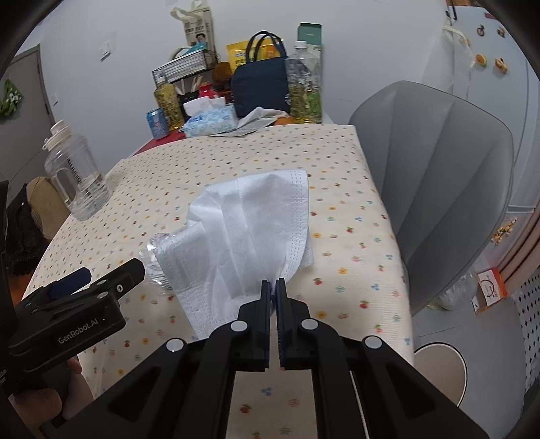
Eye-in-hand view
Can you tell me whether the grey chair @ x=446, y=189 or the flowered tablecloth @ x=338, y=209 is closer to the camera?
the flowered tablecloth
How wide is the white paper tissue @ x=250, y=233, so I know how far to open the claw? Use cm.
roughly 6.7 cm
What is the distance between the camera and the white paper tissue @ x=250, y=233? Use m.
roughly 0.120 m
